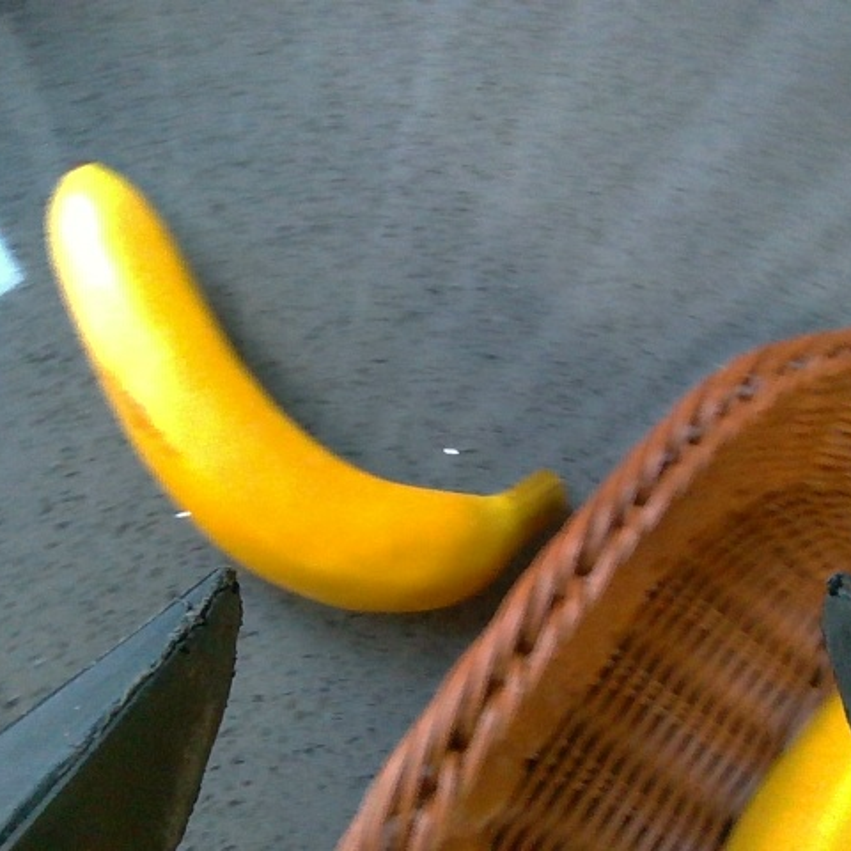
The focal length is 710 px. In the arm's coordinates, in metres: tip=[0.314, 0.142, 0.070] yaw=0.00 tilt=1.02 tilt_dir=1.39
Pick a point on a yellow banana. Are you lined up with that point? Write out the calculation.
Yellow banana: at (334, 532)
Spot straight below the gripper: (374, 691)
Gap right in the image: about -0.020 m
Gap up in the image: about 0.035 m
Image right, in the arm's axes = (cos(yaw), sin(yaw)) = (cos(0.00), sin(0.00)) = (1.000, 0.000)
Image up, in the arm's axes = (-sin(yaw), cos(yaw)) = (0.000, 1.000)
Move = gap right * image right + gap up * image up = -0.020 * (1.000, 0.000) + 0.035 * (0.000, 1.000) = (-0.020, 0.035) m
New position = tip + move = (0.314, 0.142) + (-0.020, 0.035) = (0.294, 0.177) m
Length of the move = sqrt((-0.020)^2 + 0.035^2) = 0.040 m
Lined up (within 0.02 m)? 0.040 >= 0.02, so no
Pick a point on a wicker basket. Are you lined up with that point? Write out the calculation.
Wicker basket: at (648, 665)
Spot straight below the gripper: (374, 691)
Gap right in the image: about 0.082 m
Gap up in the image: about 0.010 m
Image right, in the arm's axes = (cos(yaw), sin(yaw)) = (cos(0.00), sin(0.00)) = (1.000, 0.000)
Image up, in the arm's axes = (-sin(yaw), cos(yaw)) = (0.000, 1.000)
Move = gap right * image right + gap up * image up = 0.082 * (1.000, 0.000) + 0.010 * (0.000, 1.000) = (0.082, 0.010) m
New position = tip + move = (0.314, 0.142) + (0.082, 0.010) = (0.396, 0.152) m
Length of the move = sqrt(0.082^2 + 0.010^2) = 0.083 m
Lined up (within 0.02 m)? 0.083 >= 0.02, so no
